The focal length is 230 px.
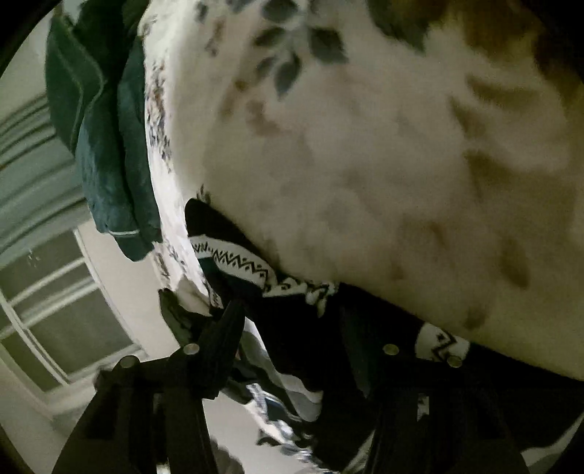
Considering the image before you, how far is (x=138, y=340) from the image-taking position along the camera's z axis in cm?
133.1

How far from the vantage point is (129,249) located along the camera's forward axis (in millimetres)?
466

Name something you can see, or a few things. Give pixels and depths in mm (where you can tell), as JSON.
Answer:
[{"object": "window", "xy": [43, 299]}, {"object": "dark green cloth", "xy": [106, 153], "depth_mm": 306}]

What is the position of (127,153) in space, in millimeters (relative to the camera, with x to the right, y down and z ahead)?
(-318, -188, 329)

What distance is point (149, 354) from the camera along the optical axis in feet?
4.673

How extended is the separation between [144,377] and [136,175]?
437mm

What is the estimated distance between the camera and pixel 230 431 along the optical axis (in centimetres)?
147.2

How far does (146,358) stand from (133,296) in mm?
621

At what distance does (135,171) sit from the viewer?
0.350m

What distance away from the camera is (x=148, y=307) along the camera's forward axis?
1329 millimetres

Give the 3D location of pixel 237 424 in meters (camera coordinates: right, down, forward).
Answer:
(-0.459, 1.622, 1.541)

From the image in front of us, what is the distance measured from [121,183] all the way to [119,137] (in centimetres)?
10.0

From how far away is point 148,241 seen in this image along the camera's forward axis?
481 millimetres

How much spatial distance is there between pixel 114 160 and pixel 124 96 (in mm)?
136

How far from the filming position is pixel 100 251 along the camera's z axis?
3.282 feet
